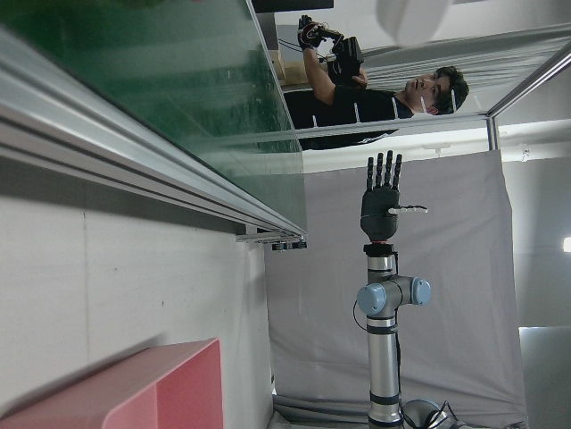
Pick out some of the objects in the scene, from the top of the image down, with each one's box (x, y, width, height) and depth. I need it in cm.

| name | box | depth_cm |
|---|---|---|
| green glass panel | [0, 0, 306, 228] | 28.2 |
| gray curtain | [265, 152, 261, 275] | 153.2 |
| pink plastic bin | [0, 339, 223, 90] | 62.2 |

